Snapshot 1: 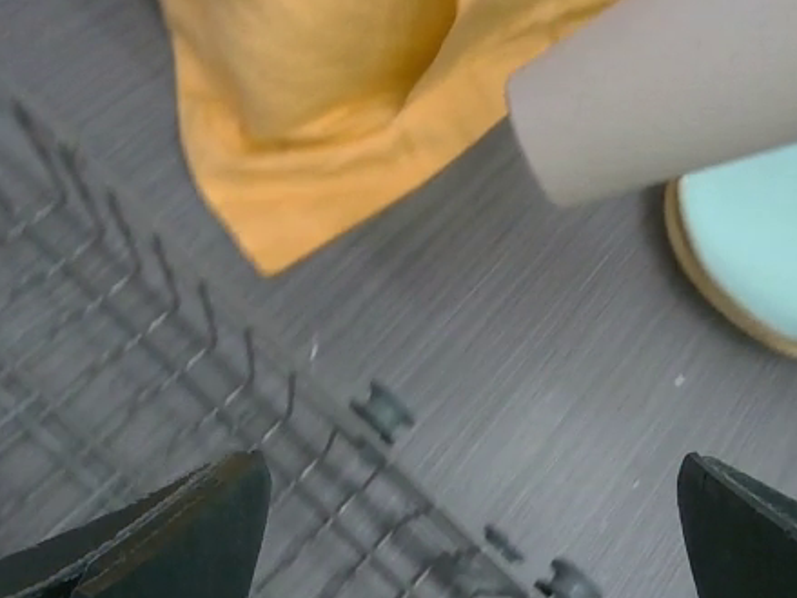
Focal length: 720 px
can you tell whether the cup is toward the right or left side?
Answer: right
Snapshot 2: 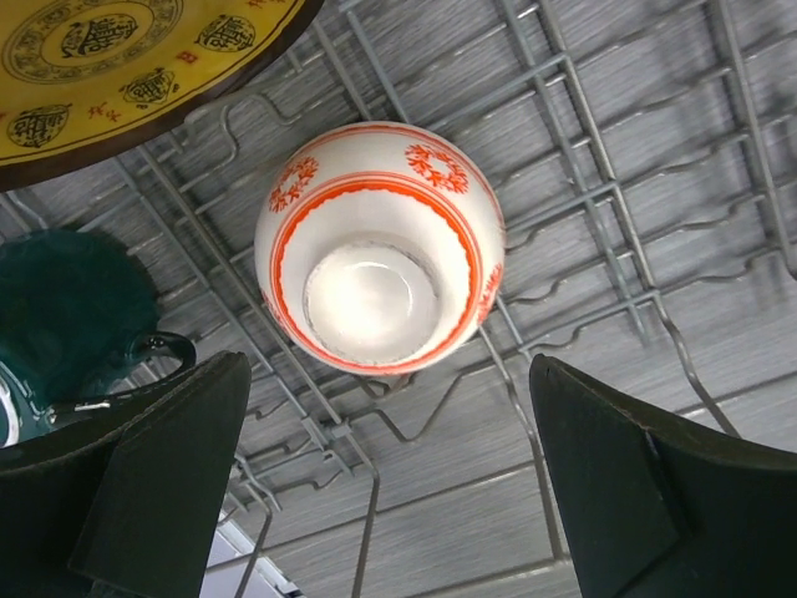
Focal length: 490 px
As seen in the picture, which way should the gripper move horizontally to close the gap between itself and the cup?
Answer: left
